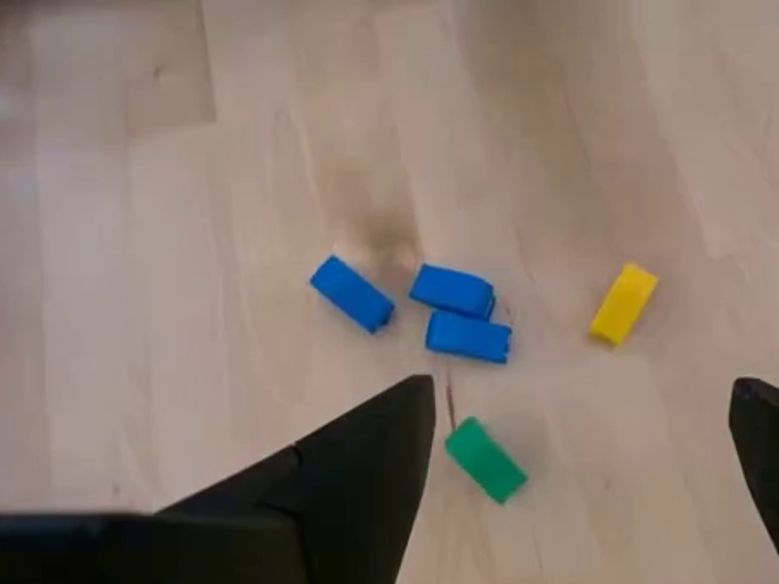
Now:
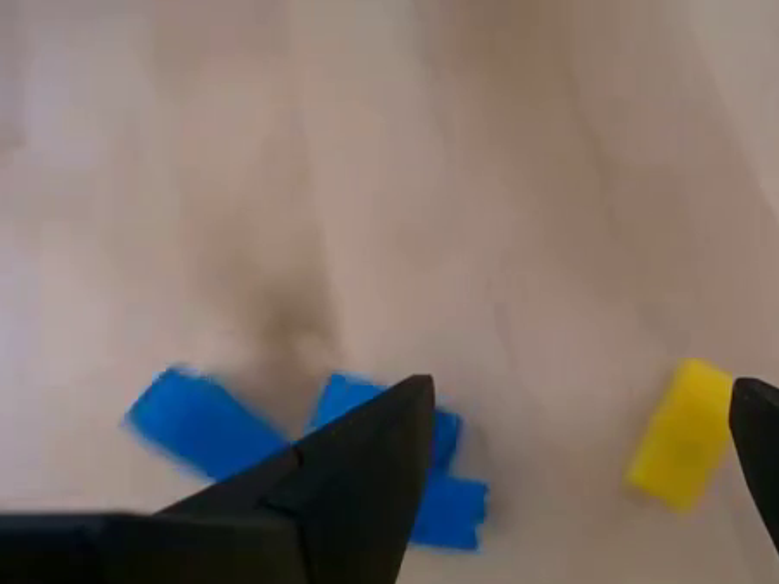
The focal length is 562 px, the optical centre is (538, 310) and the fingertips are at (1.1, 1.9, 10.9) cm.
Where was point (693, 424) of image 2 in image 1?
[629, 299]
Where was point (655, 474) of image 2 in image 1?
[606, 324]
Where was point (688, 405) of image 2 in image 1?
[627, 288]
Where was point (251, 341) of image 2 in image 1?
[367, 247]
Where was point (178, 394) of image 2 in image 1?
[336, 271]
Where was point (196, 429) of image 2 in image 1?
[345, 292]
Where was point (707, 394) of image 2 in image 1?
[637, 283]
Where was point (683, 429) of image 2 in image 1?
[623, 301]
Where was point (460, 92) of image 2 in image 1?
[495, 98]
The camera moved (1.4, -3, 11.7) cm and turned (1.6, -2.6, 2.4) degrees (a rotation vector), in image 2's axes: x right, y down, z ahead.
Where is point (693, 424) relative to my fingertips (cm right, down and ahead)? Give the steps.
Same point in image 1: (629, 299)
Lens distortion: small
Without the rotation = (629, 299) rotated by (-1.6, 2.6, -2.4) degrees = (655, 310)
Shift in y = 310 - 424 = -114 px
Pixels from centre = 310 - 310 = 0 px
Depth = (focal length * move down - pixels from centre * move ahead) / shift = (562 * (-3) - 0 * 11.7) / (-114) = (-1686 - 0) / (-114) = -1686 / (-114) = 14.8 cm
Right of the camera = (x - centre x) * depth / focal length = (693 - 538) * 14.8 / 562 = 4.1 cm
Down from the camera = (y - centre y) * depth / focal length = (424 - 310) * 14.8 / 562 = 3.0 cm
From the fingertips = (right, down, depth) - fingertips = (4.1, 3.0, 14.8) - (1.1, 1.9, 10.9) = (3.0, 1.1, 3.9) cm
Between the fingers? no
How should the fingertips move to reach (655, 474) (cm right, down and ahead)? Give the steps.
Same point in image 1: (606, 324)
Lens distortion: small
Without the rotation = (606, 324) rotated by (-1.6, 2.6, -2.4) degrees = (633, 336)
Shift in y = 336 - 474 = -138 px
Pixels from centre = 336 - 310 = 26 px
Depth = (focal length * move down - pixels from centre * move ahead) / shift = (562 * (-3) - 26 * 11.7) / (-138) = (-1686 - 304.2) / (-138) = -1990.2 / (-138) = 14.4 cm
Right of the camera = (x - centre x) * depth / focal length = (655 - 538) * 14.4 / 562 = 3.0 cm
Down from the camera = (y - centre y) * depth / focal length = (474 - 310) * 14.4 / 562 = 4.2 cm
From the fingertips = (right, down, depth) - fingertips = (3.0, 4.2, 14.4) - (1.1, 1.9, 10.9) = (1.9, 2.3, 3.5) cm
Between the fingers? no
